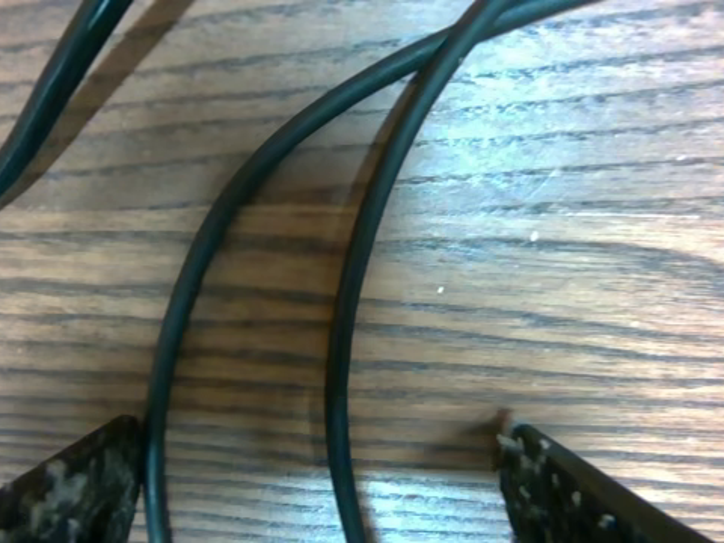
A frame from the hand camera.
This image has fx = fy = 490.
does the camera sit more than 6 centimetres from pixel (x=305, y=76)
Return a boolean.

true

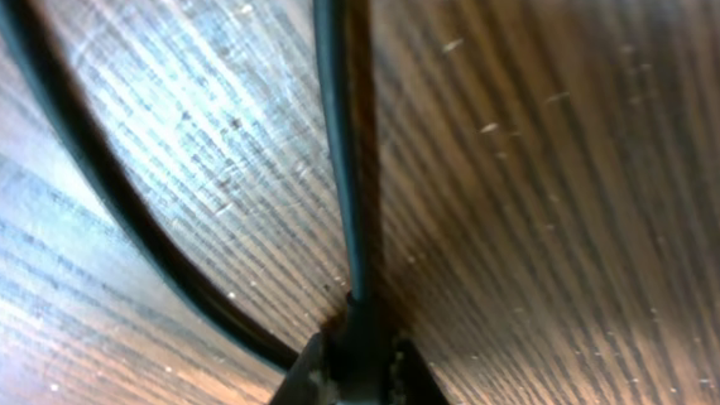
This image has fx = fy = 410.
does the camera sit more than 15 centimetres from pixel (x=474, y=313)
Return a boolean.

false

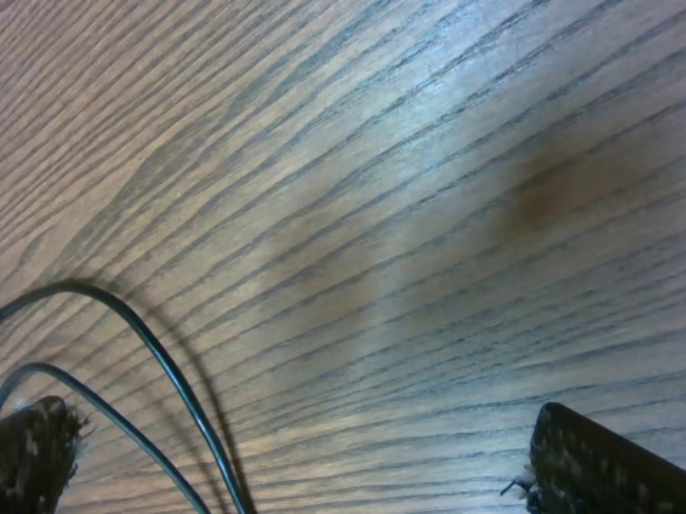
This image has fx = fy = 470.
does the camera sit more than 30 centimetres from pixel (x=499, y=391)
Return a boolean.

false

